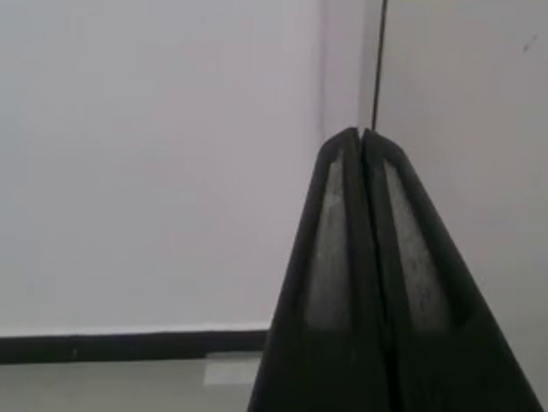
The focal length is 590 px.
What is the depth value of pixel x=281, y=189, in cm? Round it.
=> 64
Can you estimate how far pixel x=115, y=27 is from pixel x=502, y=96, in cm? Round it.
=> 37
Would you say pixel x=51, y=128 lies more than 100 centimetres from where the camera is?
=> No.
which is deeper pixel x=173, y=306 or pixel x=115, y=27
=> pixel x=173, y=306
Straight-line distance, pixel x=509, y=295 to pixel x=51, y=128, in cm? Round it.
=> 45
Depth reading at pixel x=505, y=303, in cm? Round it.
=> 41
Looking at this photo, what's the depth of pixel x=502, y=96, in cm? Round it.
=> 29
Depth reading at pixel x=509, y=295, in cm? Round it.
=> 40
